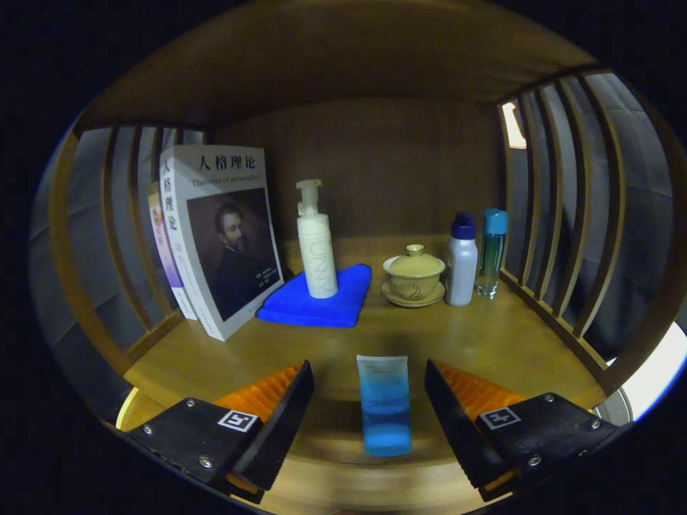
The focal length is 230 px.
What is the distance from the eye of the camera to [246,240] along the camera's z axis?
0.30m

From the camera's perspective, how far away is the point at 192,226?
21.6 cm

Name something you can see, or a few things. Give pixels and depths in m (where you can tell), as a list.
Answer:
- folded blue cloth (320, 306): 0.290 m
- white pump bottle (315, 247): 0.304 m
- plain wooden back panel (375, 164): 0.355 m
- slatted side rail (110, 229)
- blue tube (385, 405)
- dark blue cap (463, 230): 0.253 m

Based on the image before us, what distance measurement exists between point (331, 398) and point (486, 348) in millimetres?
166

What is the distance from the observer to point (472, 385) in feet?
0.31

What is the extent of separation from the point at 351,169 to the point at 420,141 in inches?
5.03

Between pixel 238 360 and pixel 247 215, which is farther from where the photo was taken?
pixel 247 215

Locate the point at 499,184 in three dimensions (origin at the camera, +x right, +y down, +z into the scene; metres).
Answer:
(0.263, -0.149, 0.321)

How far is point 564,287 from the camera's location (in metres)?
0.17

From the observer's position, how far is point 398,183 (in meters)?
0.36

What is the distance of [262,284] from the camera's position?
0.34 meters

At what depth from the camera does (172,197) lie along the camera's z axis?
0.19 meters

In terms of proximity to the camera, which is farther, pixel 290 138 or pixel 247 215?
pixel 290 138

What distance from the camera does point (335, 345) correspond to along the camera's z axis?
240mm

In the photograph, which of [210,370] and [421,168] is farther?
[421,168]

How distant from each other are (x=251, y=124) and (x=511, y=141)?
0.45 meters

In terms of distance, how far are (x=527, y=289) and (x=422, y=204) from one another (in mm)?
231

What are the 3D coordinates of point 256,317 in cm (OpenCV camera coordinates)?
(-12.6, 9.5, 30.8)
